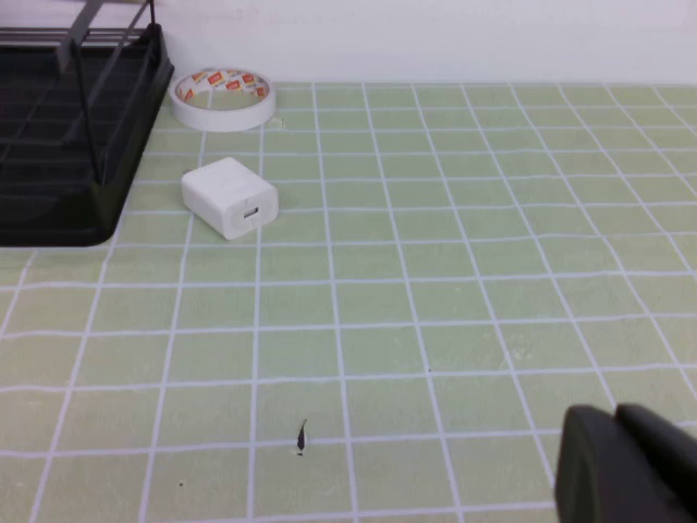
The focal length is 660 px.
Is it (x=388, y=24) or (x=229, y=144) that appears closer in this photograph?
(x=229, y=144)

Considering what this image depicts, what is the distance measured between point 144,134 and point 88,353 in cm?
22.4

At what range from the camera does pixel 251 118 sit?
0.58 metres

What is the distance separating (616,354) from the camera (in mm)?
399

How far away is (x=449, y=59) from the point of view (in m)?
0.67

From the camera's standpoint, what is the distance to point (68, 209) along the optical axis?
1.448 ft

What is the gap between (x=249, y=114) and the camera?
1.906 feet

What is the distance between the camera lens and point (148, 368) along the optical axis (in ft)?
1.22

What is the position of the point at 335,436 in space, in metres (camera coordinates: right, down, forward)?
(-0.005, 0.083, 0.343)

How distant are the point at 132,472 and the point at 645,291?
33.7 cm

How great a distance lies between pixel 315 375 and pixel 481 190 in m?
0.24

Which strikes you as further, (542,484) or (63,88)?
(63,88)

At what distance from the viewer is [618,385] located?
38.1cm

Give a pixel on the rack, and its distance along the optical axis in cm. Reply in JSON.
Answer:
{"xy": [54, 163], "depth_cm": 47.8}

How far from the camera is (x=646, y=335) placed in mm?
414

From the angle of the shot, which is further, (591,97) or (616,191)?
(591,97)

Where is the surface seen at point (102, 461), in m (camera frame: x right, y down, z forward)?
(-0.119, 0.091, 0.325)

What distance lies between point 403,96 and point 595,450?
586 millimetres
